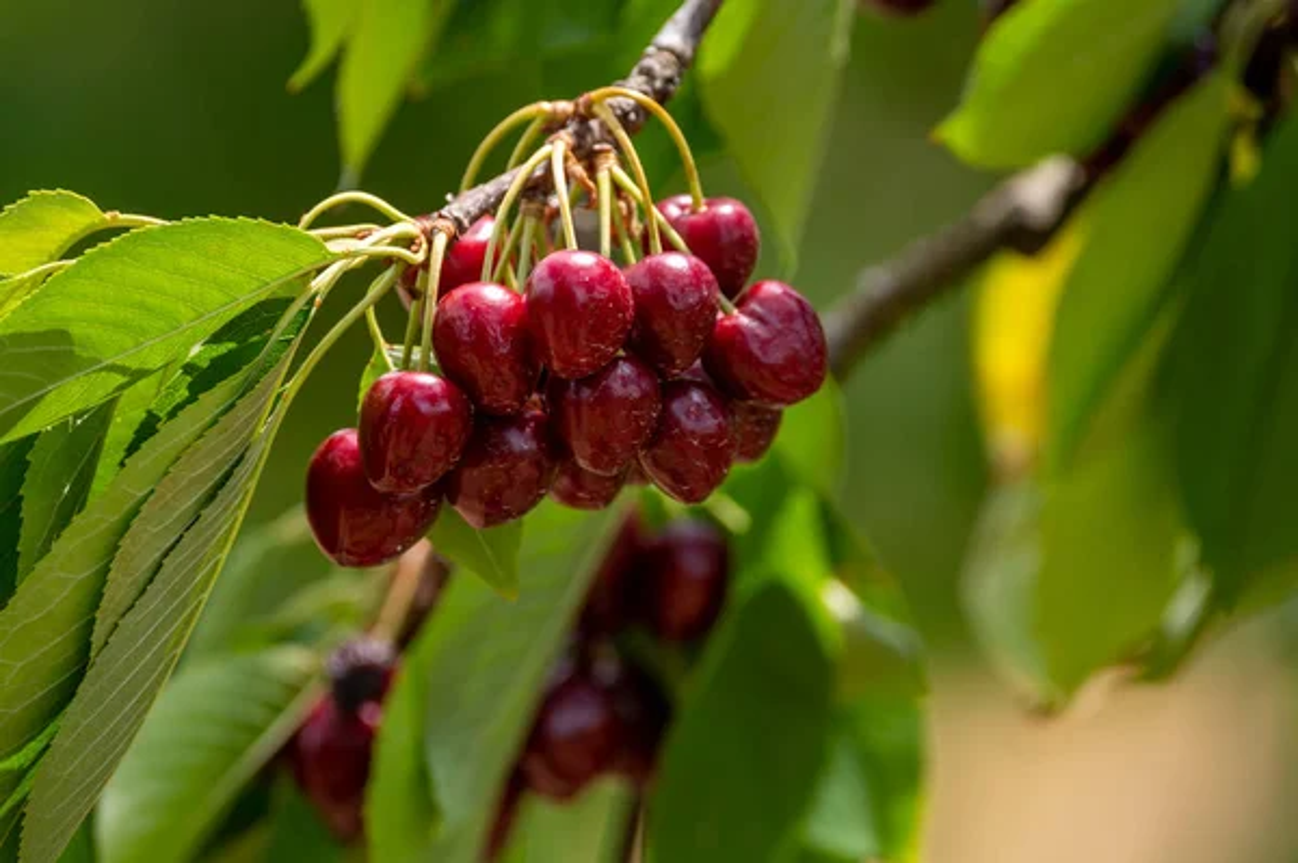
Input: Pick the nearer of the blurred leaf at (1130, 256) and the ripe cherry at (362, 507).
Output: ripe cherry
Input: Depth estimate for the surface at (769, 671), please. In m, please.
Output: 0.606
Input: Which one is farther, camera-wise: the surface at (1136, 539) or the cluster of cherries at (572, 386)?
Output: surface at (1136, 539)
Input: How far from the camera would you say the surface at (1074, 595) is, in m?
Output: 0.656
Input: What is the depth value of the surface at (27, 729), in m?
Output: 0.425
